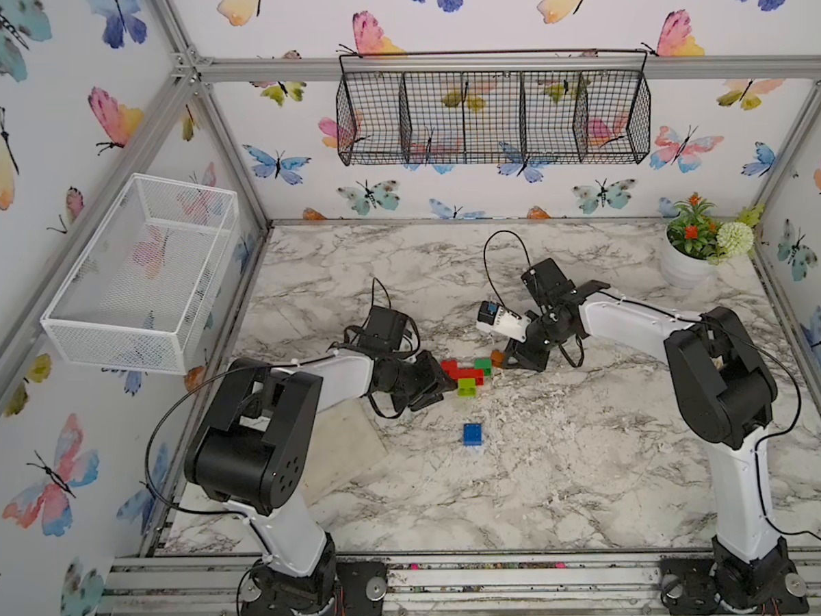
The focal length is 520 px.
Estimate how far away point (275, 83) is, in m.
0.998
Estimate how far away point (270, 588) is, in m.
0.684
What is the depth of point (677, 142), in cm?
111.2
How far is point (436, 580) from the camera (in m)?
0.770
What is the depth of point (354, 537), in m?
0.806
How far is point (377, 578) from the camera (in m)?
0.766
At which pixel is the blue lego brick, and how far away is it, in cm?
(473, 432), 89.5 cm
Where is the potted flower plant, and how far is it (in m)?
(694, 245), 1.007 m
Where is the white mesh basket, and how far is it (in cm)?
(151, 274), 88.5 cm
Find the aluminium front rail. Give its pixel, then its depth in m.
(131, 591), 0.764 m
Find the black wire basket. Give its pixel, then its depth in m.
(426, 105), 0.992 m
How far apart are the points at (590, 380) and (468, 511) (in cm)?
32.4
